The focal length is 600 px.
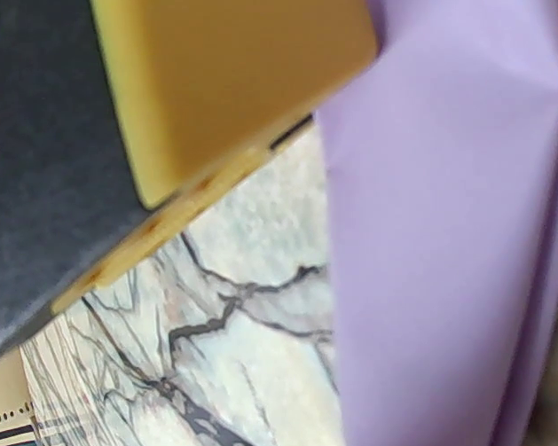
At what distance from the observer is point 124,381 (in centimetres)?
23.2

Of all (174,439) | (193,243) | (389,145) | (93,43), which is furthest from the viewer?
(174,439)

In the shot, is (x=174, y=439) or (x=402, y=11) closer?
(x=402, y=11)

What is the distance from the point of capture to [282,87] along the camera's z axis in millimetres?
71

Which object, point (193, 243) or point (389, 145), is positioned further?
point (193, 243)

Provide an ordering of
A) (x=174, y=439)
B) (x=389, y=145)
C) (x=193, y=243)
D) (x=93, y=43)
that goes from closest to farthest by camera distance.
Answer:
(x=93, y=43) → (x=389, y=145) → (x=193, y=243) → (x=174, y=439)

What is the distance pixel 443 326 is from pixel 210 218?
0.249ft

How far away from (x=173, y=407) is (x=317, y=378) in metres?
0.090

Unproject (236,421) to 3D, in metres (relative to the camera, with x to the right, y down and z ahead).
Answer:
(-0.012, 0.052, 0.150)

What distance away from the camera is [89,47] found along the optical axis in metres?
0.063

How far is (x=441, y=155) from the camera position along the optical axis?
0.254 ft

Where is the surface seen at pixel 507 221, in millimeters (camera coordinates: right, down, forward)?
(28, 0, 69)

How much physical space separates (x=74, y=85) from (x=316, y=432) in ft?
0.285

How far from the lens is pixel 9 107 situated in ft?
0.213

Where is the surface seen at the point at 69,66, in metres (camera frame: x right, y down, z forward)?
(-0.024, -0.018, 0.063)

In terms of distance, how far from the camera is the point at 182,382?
0.177 metres

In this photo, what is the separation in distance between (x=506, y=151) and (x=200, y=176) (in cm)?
3.6

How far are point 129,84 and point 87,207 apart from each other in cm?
1.5

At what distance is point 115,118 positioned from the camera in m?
0.063

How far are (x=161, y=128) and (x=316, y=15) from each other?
2.7 centimetres

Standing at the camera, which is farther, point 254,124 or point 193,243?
point 193,243

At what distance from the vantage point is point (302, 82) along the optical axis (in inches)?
2.88

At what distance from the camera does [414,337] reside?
85mm
